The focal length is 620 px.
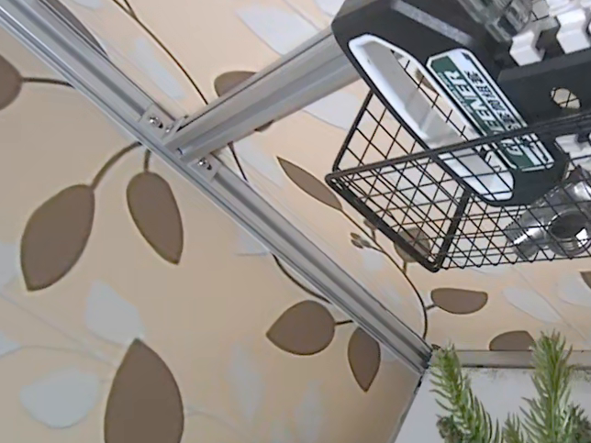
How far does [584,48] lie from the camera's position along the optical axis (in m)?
0.222

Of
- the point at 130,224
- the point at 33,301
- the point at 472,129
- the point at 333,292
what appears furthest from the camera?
the point at 333,292

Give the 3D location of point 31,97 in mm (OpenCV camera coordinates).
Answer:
(-250, -109, 788)

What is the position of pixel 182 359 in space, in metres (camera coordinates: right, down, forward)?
(-0.127, 0.158, 0.810)

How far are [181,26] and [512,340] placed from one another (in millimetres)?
475

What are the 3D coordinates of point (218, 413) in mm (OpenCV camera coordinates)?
(-90, 225, 818)

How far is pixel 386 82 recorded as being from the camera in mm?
315

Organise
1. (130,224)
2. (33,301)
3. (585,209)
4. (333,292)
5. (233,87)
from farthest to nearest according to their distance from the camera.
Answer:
(333,292) → (130,224) → (33,301) → (233,87) → (585,209)

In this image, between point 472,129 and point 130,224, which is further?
point 130,224

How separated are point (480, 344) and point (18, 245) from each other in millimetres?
524

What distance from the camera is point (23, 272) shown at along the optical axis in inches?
29.74

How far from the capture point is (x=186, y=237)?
0.837m

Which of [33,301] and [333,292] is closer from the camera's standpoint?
[33,301]

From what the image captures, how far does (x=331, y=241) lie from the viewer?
83.4 cm

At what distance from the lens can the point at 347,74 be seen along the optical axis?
538 millimetres

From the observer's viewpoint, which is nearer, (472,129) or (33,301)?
(472,129)

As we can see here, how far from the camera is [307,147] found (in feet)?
2.302

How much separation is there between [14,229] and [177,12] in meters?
0.275

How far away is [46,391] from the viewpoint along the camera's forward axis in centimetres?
74.4

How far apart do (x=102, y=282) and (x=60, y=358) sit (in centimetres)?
8.7

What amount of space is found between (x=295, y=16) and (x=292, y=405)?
1.602 ft

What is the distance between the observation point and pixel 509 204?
33.8cm

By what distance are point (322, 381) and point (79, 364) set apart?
0.963ft
